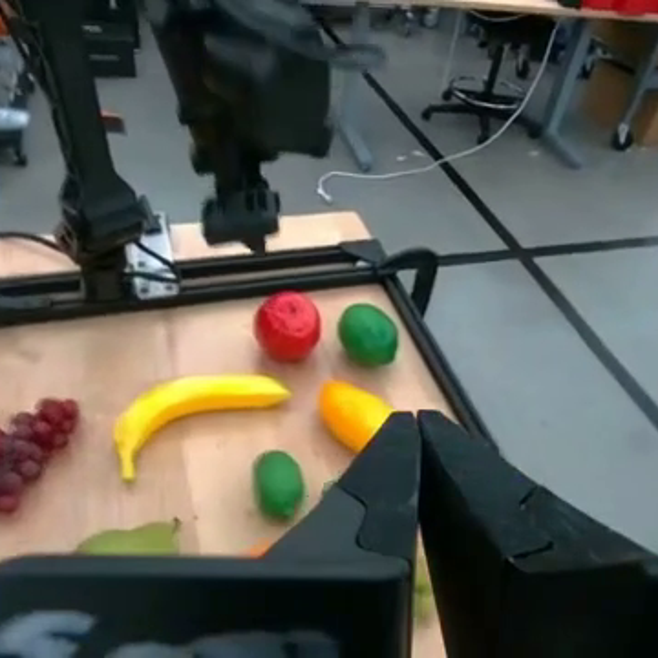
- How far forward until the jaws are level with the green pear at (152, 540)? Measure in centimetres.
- 29.2 cm from the fingertips.
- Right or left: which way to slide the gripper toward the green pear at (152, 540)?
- Left!
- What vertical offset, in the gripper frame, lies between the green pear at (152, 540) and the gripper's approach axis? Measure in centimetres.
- 27.0 cm down relative to the gripper axis.
